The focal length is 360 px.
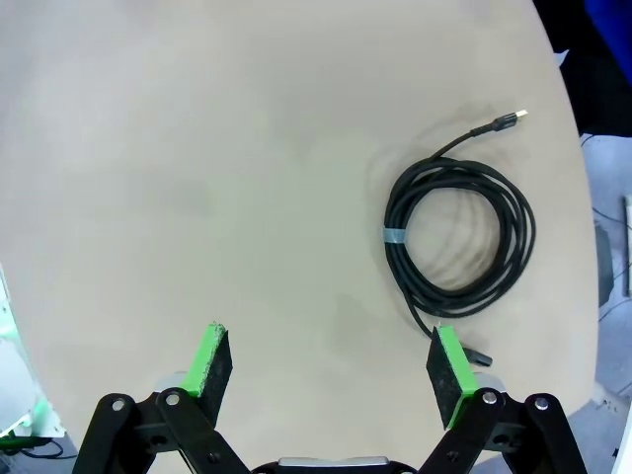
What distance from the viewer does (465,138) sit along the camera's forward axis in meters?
0.252

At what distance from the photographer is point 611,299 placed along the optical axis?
1253 millimetres

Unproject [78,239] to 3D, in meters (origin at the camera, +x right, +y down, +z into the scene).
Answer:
(-0.208, -0.004, 0.262)

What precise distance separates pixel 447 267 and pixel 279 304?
140 millimetres

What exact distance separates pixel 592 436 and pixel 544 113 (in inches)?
79.74

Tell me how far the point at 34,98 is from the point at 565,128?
514 millimetres

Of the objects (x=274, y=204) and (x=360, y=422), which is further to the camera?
(x=360, y=422)

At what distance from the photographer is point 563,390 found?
0.311 metres

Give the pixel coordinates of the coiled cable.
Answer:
[392,238]

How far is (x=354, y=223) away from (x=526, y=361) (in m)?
0.225

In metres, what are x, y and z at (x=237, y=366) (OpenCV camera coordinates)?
(-0.067, 0.102, 0.282)

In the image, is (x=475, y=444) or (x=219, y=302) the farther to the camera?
(x=219, y=302)

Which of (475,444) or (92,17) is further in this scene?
(92,17)

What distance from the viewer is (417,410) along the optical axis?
298mm

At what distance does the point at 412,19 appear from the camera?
10.16 inches

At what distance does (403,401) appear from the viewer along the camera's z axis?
0.295m

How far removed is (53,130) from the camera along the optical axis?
249 millimetres

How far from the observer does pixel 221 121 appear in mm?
260
